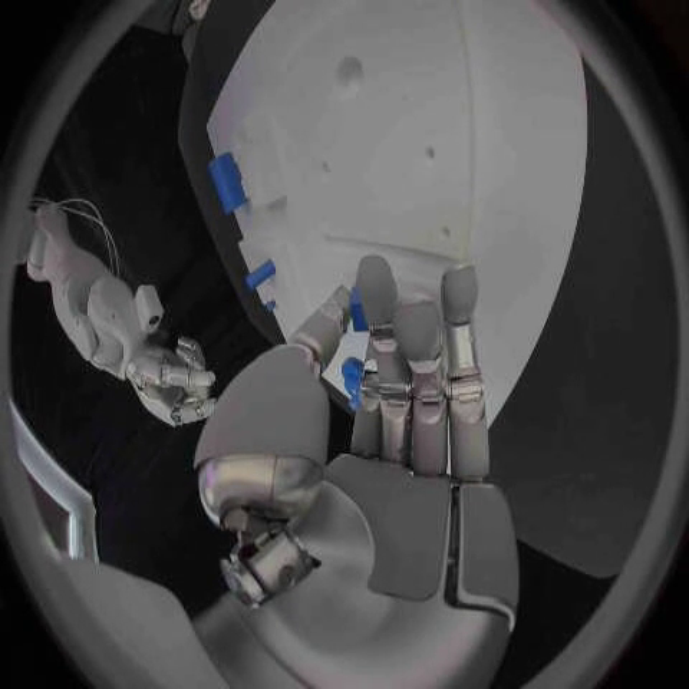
Input: From the camera, how far is the small blue peg seen at (352, 379)?
(1) 367 mm
(2) 225 mm
(3) 137 mm
Output: (2) 225 mm
Input: Give me the depth of the spot at pixel (184, 474).
(1) 663 mm
(2) 335 mm
Output: (1) 663 mm
Input: Determine the distance from the spot at pixel (379, 161) to the small blue peg seen at (352, 379).
(1) 916 mm
(2) 529 mm
(3) 306 mm
(4) 177 mm
Output: (4) 177 mm
